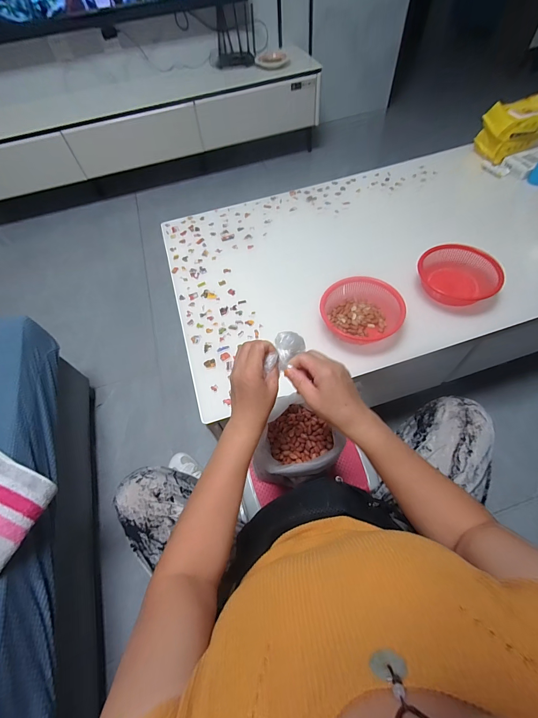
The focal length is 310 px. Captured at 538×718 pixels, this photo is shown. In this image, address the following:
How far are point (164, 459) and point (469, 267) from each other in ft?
3.337

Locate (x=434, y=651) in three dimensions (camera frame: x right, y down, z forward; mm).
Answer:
(103, 182, 193)

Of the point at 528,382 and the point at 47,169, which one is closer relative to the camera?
the point at 528,382

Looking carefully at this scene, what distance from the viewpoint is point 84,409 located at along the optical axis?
1010mm

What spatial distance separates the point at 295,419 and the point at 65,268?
1.603 metres

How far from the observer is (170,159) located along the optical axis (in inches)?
68.91

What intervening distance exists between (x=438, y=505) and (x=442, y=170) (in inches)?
42.22

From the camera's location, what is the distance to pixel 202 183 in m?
1.836

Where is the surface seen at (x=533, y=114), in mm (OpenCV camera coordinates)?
(774, -716, 906)

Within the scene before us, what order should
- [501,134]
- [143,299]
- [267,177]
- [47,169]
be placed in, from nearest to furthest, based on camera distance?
[501,134] → [143,299] → [47,169] → [267,177]

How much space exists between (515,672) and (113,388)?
49.16 inches

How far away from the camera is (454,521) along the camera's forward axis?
0.359m

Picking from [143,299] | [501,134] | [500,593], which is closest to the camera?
[500,593]

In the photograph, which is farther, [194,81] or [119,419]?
[194,81]

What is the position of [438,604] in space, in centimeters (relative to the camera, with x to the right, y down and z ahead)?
(12.2, 17.7, 22.4)

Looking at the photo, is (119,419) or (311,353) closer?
(311,353)

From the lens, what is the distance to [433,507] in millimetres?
364

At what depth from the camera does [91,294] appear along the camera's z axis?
4.774 feet

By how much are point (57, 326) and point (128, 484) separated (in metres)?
1.085

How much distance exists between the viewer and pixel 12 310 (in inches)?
53.31

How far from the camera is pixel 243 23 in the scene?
1.574 metres

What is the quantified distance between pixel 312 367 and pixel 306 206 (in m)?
0.757

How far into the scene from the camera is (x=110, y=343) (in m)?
1.312
